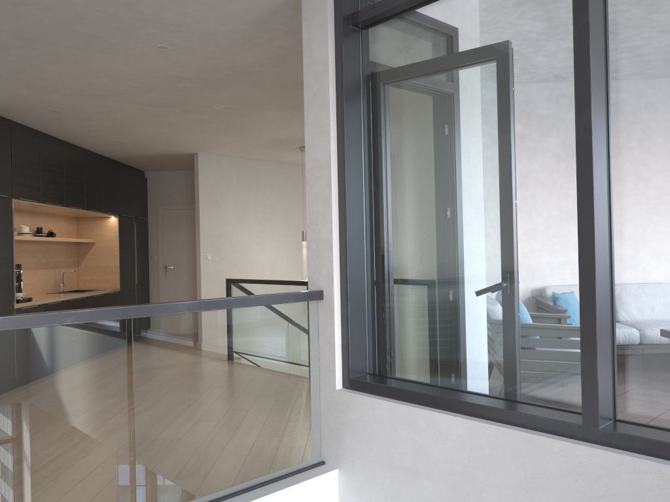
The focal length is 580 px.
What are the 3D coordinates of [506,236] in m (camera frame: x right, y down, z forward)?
(0.71, -0.06, 2.41)

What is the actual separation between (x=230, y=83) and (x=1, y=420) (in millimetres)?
3417

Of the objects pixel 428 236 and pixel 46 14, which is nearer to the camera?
pixel 428 236

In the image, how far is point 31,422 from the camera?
80.9 inches

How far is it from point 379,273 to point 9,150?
4557 millimetres

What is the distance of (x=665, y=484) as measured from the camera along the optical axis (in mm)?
1830

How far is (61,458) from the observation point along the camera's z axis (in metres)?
2.12

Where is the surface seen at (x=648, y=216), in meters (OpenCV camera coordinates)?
(1.09, -0.12, 2.01)

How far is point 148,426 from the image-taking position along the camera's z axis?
92.5 inches

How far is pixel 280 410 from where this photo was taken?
281 cm

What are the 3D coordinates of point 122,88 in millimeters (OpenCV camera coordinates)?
(-1775, -1355, 4837)

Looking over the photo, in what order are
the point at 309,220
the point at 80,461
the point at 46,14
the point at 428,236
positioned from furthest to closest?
the point at 46,14
the point at 309,220
the point at 428,236
the point at 80,461

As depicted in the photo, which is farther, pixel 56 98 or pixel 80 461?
pixel 56 98

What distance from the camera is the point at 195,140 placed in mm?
7066

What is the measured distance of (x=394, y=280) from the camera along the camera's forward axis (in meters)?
2.86

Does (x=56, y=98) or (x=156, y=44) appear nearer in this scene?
(x=156, y=44)

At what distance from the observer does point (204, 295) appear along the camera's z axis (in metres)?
7.97

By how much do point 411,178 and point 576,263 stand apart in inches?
35.0

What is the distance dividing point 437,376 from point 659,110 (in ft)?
4.64

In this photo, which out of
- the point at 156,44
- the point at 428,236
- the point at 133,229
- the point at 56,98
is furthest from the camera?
the point at 133,229

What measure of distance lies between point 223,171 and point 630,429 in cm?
695

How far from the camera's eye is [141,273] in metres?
9.22

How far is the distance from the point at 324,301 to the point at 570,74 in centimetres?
154
